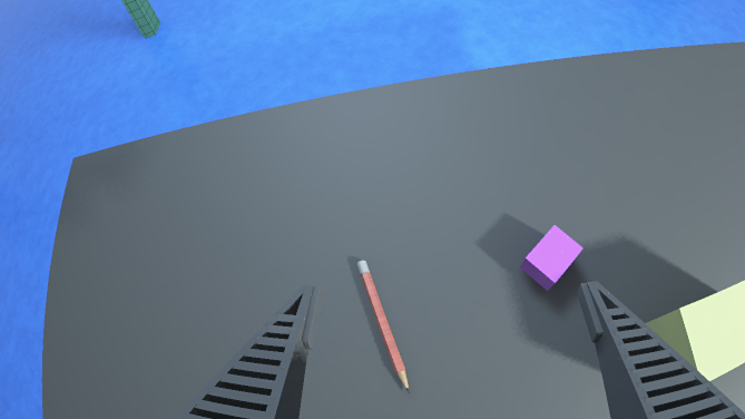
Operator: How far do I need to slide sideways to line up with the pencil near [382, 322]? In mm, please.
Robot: My estimate is 44 millimetres to the left.
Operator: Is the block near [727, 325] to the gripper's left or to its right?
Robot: The answer is right.
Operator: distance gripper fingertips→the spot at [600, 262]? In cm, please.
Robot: Estimated at 25.9 centimetres.
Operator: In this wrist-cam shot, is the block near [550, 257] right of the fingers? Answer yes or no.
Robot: Yes.
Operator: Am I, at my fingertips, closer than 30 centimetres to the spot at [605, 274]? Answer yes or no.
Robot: Yes.
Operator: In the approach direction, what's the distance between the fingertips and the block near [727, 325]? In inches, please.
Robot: Around 1.4 inches forward.
